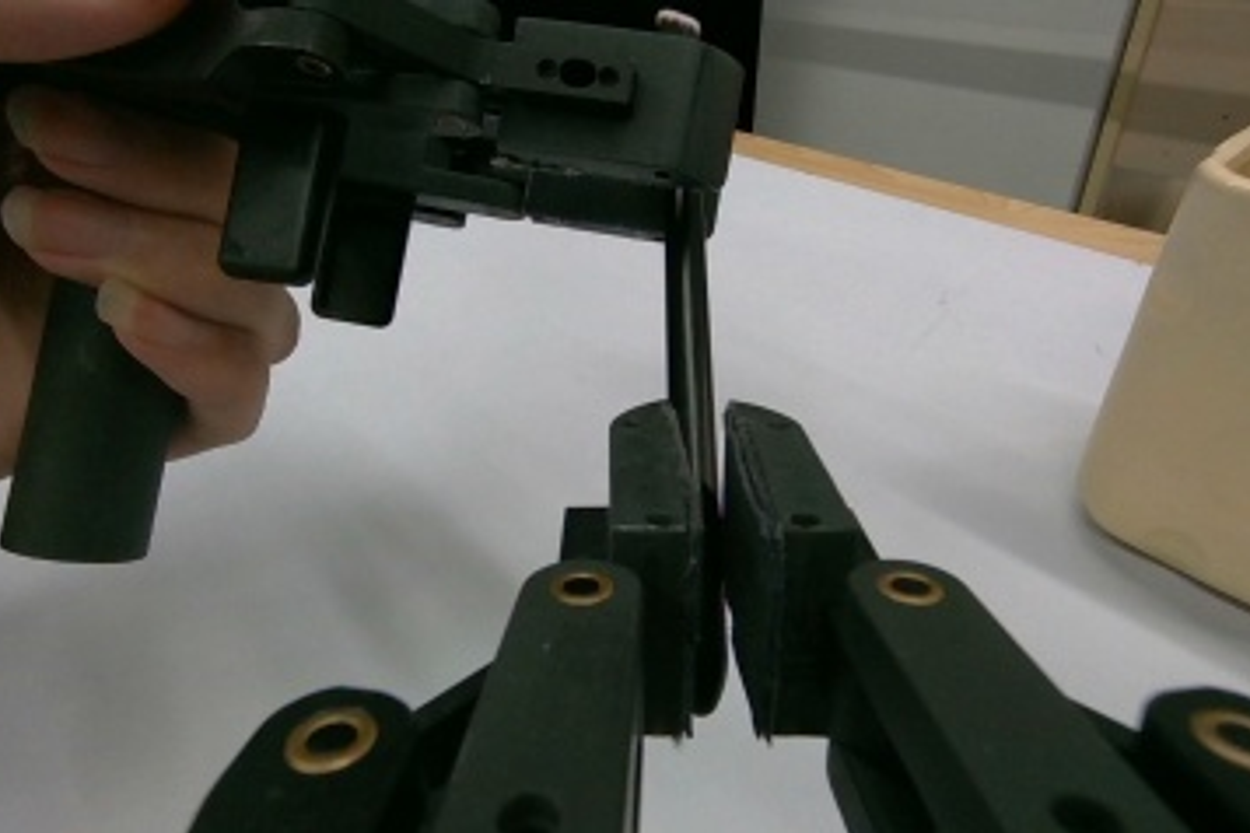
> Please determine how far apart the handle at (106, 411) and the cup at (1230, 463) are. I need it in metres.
Around 0.254 metres.
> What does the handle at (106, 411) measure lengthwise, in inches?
Around 1.7 inches.
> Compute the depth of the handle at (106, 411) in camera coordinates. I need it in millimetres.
Around 147 millimetres.
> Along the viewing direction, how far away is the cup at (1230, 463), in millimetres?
Around 187 millimetres.
